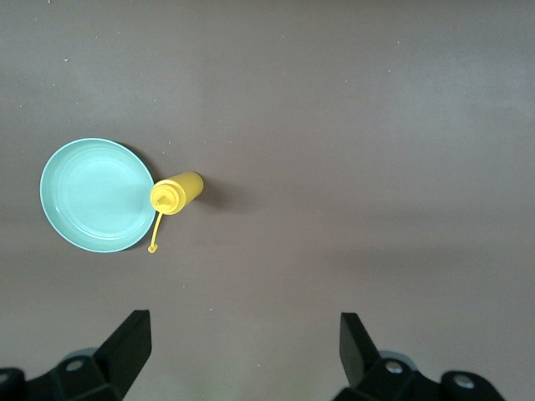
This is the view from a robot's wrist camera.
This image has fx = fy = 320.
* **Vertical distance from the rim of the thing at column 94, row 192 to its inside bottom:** 2 cm
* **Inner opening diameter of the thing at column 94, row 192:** 18 cm
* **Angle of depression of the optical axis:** 79 degrees
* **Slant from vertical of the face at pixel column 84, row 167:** 84 degrees
